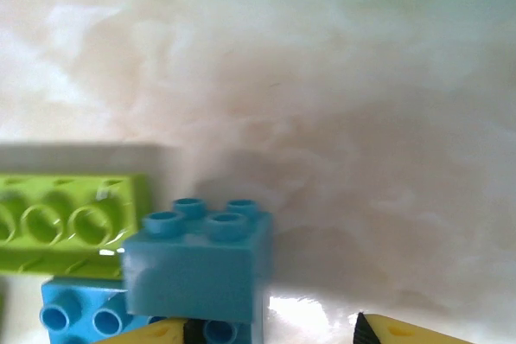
> In the camera image, the square blue brick near (203, 259) is present on which side of the long lime brick near (65, 225): right or left?
right
> If the long lime brick near (65, 225) were mistakenly moved to exactly where the square blue brick near (203, 259) is, would it shift to the left or right?
right
